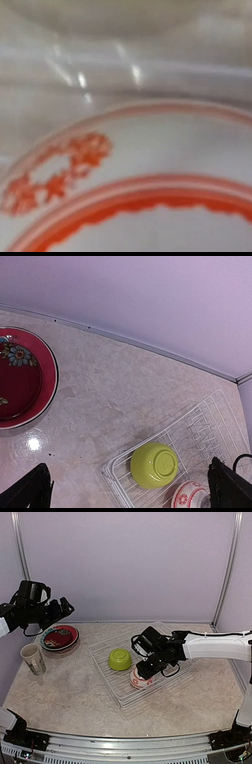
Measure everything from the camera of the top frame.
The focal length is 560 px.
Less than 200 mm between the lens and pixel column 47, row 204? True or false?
true
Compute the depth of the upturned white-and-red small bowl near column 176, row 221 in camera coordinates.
97 mm
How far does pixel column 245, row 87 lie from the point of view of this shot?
180 mm
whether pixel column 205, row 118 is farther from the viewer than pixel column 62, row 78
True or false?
false
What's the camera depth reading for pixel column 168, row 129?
115 mm
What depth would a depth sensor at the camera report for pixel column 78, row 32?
183 mm
